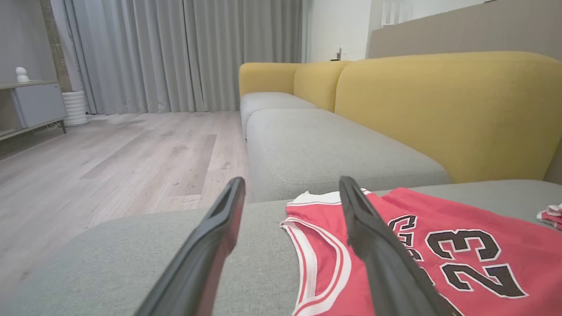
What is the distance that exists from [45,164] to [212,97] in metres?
2.189

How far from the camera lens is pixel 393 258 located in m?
0.065

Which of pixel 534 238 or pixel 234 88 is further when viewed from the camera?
pixel 234 88

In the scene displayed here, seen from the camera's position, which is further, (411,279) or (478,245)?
(478,245)

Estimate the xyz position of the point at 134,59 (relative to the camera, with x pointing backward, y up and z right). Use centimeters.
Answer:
(-313.5, 127.4, -188.8)

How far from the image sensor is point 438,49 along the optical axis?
1.129 meters

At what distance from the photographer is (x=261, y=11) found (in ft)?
10.636

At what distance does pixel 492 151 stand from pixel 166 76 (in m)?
3.555

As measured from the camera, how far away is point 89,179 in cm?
136.5

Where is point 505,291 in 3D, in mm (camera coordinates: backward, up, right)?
(-227, -143, 239)

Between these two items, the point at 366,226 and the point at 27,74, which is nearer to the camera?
the point at 366,226

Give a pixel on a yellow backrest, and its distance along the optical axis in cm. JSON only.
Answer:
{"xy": [448, 113], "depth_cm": 73.7}

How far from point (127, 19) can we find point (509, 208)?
3897 mm

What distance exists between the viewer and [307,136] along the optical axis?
884 millimetres

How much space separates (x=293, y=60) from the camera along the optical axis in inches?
139.40

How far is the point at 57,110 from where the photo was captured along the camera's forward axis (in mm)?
2164

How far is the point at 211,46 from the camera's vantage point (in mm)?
3263

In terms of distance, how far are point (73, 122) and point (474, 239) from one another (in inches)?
131.44
